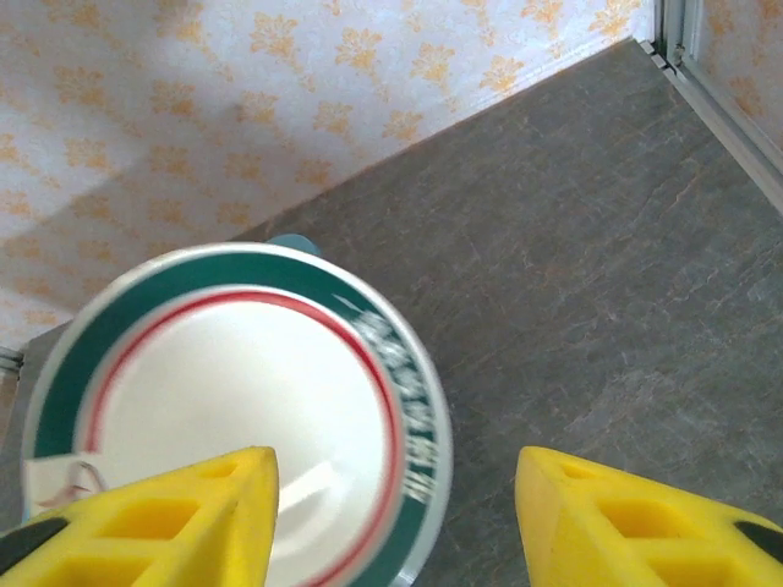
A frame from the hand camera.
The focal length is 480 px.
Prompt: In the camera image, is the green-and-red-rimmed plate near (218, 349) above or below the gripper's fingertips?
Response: above

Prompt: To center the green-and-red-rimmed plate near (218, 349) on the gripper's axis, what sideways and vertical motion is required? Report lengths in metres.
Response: left by 0.084, down by 0.050

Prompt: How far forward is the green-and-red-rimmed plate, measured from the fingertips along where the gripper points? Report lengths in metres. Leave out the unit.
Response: 0.120

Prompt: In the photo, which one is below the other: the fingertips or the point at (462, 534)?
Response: the point at (462, 534)

